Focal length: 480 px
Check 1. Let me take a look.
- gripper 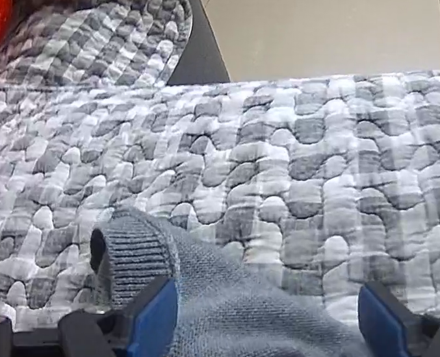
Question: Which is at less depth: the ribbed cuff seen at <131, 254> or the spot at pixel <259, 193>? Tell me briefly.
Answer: The ribbed cuff seen at <131, 254> is nearer.

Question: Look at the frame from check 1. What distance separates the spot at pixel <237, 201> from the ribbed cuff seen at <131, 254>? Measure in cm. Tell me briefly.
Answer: About 8.1 centimeters, straight-line.

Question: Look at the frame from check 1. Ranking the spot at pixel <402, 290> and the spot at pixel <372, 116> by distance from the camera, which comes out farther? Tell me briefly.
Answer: That would be the spot at pixel <372, 116>.

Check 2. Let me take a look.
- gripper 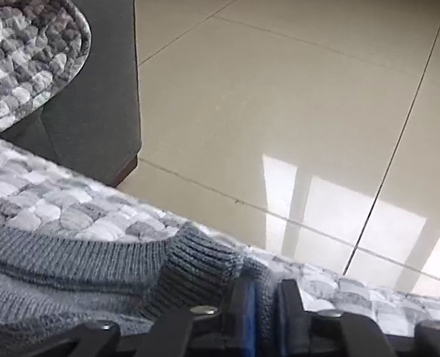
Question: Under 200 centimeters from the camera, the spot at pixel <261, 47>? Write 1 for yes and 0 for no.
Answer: 1

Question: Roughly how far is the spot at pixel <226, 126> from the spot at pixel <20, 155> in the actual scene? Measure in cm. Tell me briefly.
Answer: Best guess: 65.6 centimeters.

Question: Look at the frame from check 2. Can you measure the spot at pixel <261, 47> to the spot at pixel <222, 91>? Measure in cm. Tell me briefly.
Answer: Close to 22.4 centimeters.

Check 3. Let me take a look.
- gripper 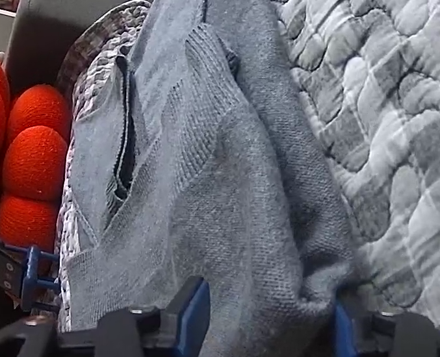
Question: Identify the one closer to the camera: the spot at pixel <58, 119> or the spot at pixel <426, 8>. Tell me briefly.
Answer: It's the spot at pixel <426, 8>.

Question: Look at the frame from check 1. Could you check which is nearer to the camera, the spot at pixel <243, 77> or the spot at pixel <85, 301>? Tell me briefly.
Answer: It's the spot at pixel <85, 301>.

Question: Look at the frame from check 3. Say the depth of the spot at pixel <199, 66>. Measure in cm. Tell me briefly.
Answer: About 21.6 centimeters.

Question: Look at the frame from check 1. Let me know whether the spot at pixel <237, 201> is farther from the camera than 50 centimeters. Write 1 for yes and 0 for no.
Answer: 0

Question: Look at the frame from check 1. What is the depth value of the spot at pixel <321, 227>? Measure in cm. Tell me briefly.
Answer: I'd estimate 20.7 centimeters.

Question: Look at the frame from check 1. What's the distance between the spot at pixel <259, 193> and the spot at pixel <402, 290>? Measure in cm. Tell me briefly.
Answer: Estimated: 8.6 centimeters.

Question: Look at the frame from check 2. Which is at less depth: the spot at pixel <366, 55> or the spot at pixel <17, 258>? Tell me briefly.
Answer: The spot at pixel <17, 258> is closer to the camera.

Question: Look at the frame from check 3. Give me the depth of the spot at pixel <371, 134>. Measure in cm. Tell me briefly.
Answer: I'd say 15.0 centimeters.

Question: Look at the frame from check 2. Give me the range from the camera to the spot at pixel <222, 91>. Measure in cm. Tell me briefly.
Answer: It's roughly 101.2 centimeters from the lens.

